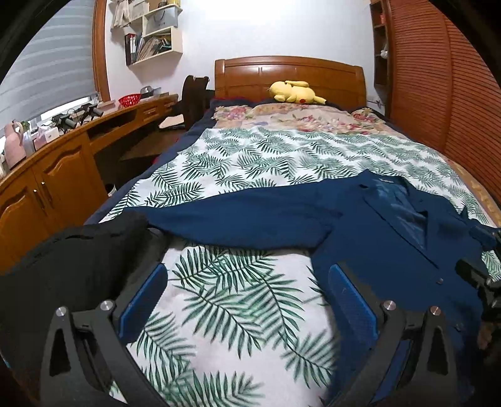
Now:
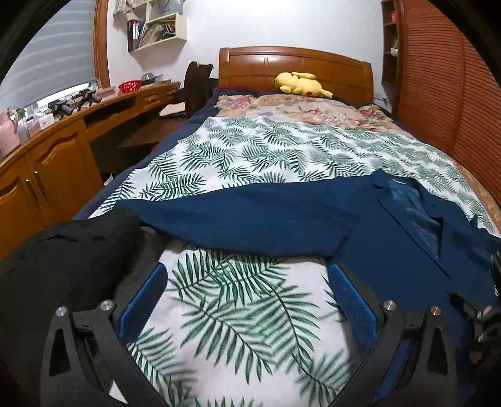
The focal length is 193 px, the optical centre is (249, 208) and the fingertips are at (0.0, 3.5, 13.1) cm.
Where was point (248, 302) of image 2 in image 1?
[241, 289]
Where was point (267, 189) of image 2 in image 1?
[259, 193]
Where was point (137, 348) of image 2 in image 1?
[144, 331]
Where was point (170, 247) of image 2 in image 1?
[173, 245]
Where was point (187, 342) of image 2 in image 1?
[187, 321]
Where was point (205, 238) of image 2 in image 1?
[204, 236]
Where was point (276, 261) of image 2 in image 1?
[265, 254]
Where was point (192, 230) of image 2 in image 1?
[192, 230]
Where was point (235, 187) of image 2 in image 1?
[231, 192]
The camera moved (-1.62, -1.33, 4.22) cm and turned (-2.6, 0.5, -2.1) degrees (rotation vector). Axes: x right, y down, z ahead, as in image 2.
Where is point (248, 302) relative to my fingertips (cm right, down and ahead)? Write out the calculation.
Same point in image 1: (241, 289)
Lens distortion: too large to triangulate
Depth by eye ≈ 20.9 cm
Right of the camera ≈ -0.1 cm
Down from the camera ≈ 11.2 cm
From the fingertips = (right, down, depth) - fingertips = (-0.1, 11.2, 20.9) - (0.0, 3.5, 13.1) = (-0.1, 7.7, 7.8) cm
If I closed now, would that point be between the fingertips? no
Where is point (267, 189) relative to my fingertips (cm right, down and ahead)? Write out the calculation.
Same point in image 1: (259, 193)
Lens distortion: small
Corrected for the turn = (259, 193) rotated by (2.6, -0.5, 2.1) degrees = (258, 185)
Disparity in x = 258 - 267 = -9 px, too small to triangulate
Depth by eye ≈ 33.3 cm
Right of the camera = (x - centre x) × depth / focal length = (267 - 249) × 33.3 / 193 = 3.1 cm
Down from the camera = (y - centre y) × depth / focal length = (189 - 208) × 33.3 / 193 = -3.3 cm
From the fingertips = (right, down, depth) - fingertips = (3.1, -3.3, 33.3) - (0.0, 3.5, 13.1) = (3.1, -6.8, 20.2) cm
If I closed now, would that point be between the fingertips? no
